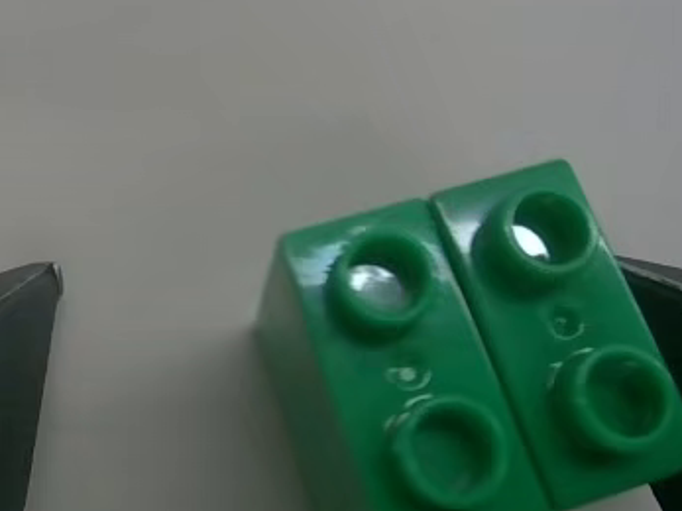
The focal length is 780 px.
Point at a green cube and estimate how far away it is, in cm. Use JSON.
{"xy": [596, 401], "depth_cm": 7.3}
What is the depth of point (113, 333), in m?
0.10
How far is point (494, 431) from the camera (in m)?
0.07
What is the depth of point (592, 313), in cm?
7.7
